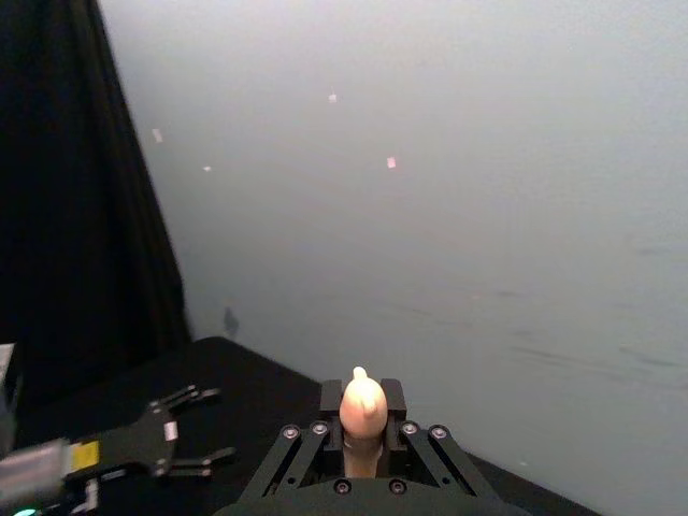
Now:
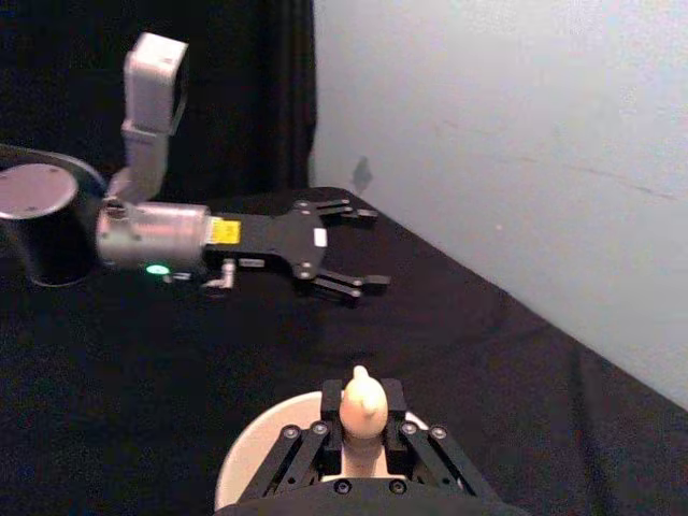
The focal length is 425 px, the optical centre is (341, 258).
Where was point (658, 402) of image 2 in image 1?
[473, 464]
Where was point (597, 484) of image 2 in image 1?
out of view
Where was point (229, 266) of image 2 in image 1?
[92, 486]
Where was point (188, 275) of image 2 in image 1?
[57, 505]
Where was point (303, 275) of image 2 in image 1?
[159, 472]
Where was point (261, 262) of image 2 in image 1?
[122, 471]
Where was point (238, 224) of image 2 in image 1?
[95, 444]
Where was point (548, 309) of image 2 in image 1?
hidden
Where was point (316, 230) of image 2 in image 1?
[167, 425]
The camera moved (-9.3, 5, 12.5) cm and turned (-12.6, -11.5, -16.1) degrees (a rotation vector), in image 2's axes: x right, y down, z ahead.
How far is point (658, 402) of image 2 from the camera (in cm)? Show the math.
Match in image 1: (473, 464)
Lens distortion: small
Without the rotation = (473, 464) rotated by (12.6, 11.5, 16.1) degrees = (506, 408)
Shift in x = 506 − 658 = -152 px
Pixels from centre = 506 − 341 = 165 px
Depth = (focal length × move right − pixels from centre × move ahead) / shift = (425 × (-9.3) − 165 × 12.5) / (-152) = (-3952.5 − 2062.5) / (-152) = -6015 / (-152) = 39.6 cm
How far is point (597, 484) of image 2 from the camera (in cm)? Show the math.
Match in image 1: out of view, so can't triangulate
Depth by eye ≈ 31.2 cm
